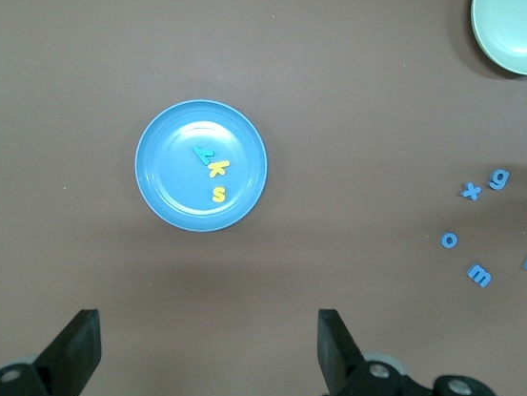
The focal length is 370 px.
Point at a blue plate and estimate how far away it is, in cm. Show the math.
Pixel: (164, 202)
Edge pixels: (134, 166), (267, 166)
Size in pixels = 267 - 134 = 133 px
Physical size ≈ 19.8 cm
Depth = focal length · physical size / size in pixels = 370 · 19.8 / 133 = 55.1 cm
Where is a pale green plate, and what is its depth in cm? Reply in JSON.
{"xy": [510, 4], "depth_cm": 56.3}
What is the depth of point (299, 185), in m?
0.586
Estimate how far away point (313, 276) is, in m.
0.600
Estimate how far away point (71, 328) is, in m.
0.131
